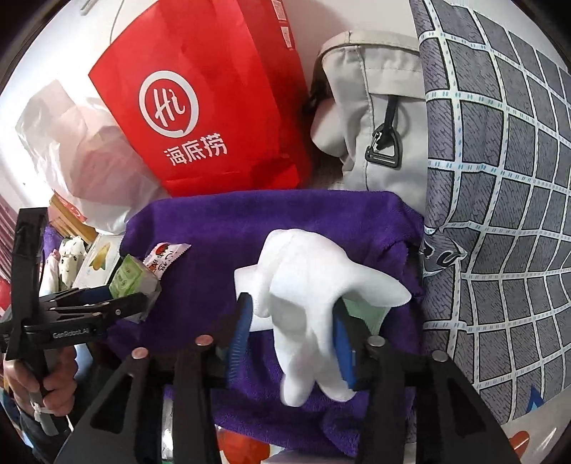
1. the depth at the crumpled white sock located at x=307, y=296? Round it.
Approx. 11 centimetres.
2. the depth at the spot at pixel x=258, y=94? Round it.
Approx. 16 centimetres.
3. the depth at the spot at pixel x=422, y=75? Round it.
Approx. 11 centimetres.
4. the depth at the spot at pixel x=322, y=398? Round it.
Approx. 13 centimetres.
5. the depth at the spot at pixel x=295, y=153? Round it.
Approx. 22 centimetres.
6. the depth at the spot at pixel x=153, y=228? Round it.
Approx. 28 centimetres.
